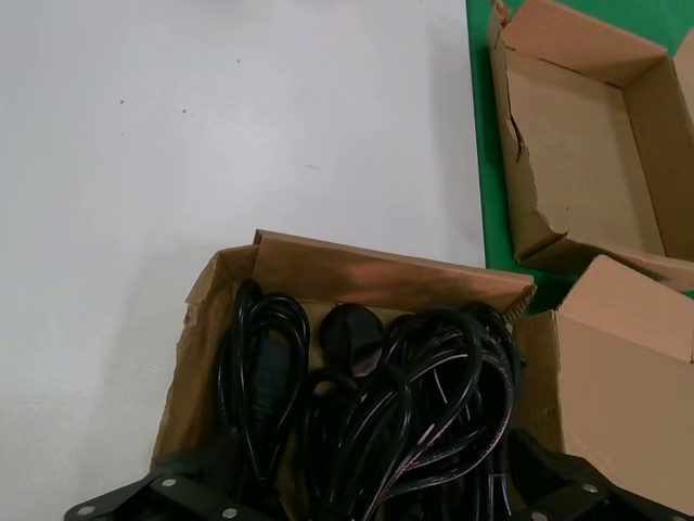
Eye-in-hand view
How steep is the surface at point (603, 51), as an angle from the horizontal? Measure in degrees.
86
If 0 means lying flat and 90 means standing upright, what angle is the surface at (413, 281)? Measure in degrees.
78
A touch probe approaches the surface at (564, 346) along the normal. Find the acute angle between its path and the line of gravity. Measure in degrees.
10
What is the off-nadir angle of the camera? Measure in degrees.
28
